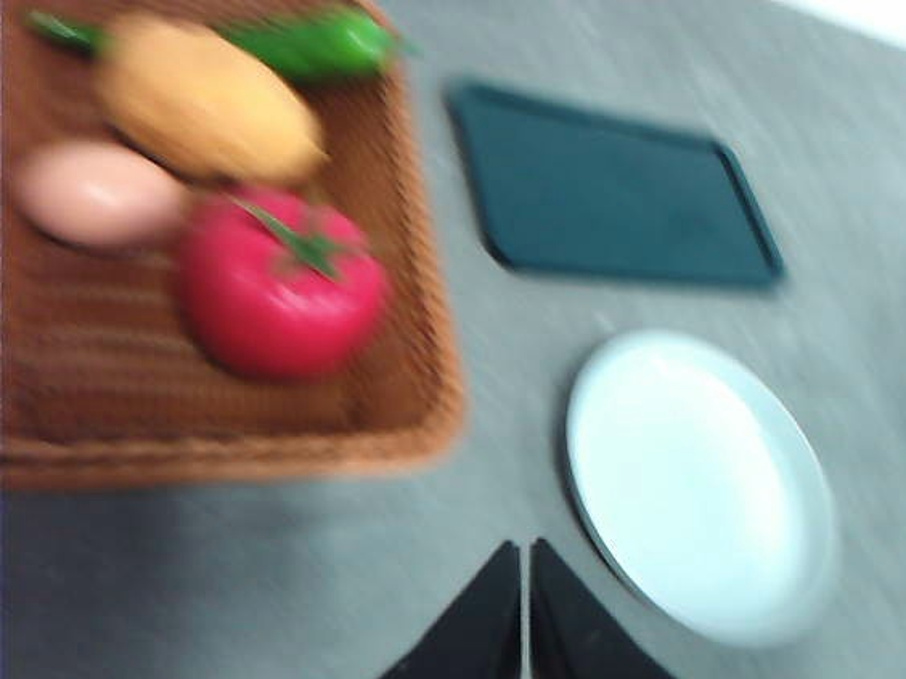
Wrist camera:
From which side should air be blown at the tomato seen at x=283, y=289 to move it away from the photo's middle, right or left?
Answer: right
On which side should I place a label so it stays clear of the tomato seen at x=283, y=289, left or right?
Answer: right
Seen from the camera, would moving rightward make the gripper's sideways miss of the green pepper seen at x=338, y=40 worse?
Answer: yes
